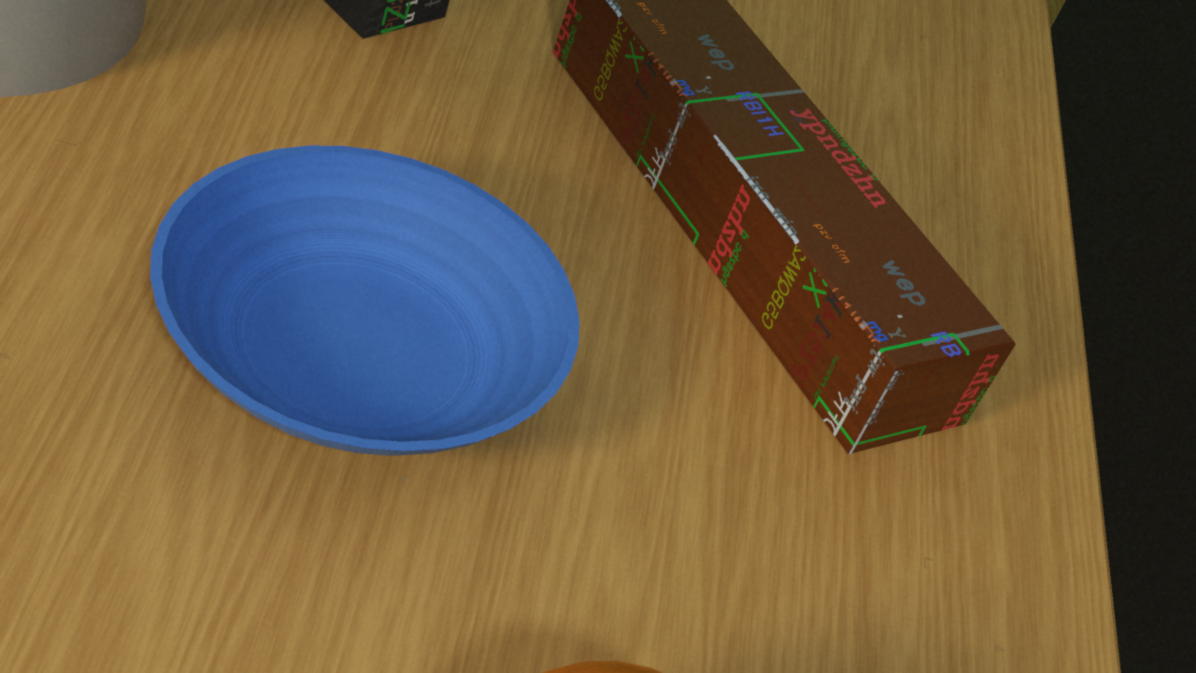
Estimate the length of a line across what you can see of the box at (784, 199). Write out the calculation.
Real span ≈ 5.9 cm
Endpoints: (705, 258), (852, 149)
Span in pixels = √((852 − 705)² + (258 − 149)²) = 183 px
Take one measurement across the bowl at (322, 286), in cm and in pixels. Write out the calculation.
Real span ≈ 11.7 cm
Endpoints: (157, 232), (570, 369)
Span in pixels = √((570 − 157)² + (369 − 232)²) = 435 px
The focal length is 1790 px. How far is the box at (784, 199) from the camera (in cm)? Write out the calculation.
Distance from the camera = focal length × real span / span in pixels = 1790 × 5.9 / 183 = 57.7 cm
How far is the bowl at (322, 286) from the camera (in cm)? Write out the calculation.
Distance from the camera = focal length × real span / span in pixels = 1790 × 11.7 / 435 = 48.1 cm
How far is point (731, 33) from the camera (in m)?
0.610
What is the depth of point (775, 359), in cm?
55.6
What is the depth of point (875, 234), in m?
0.552
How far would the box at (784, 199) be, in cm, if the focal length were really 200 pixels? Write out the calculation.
Distance from the camera = focal length × real span / span in pixels = 200 × 5.9 / 183 = 6.4 cm
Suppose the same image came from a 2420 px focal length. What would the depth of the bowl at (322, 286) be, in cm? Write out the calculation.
Distance from the camera = focal length × real span / span in pixels = 2420 × 11.7 / 435 = 65.1 cm
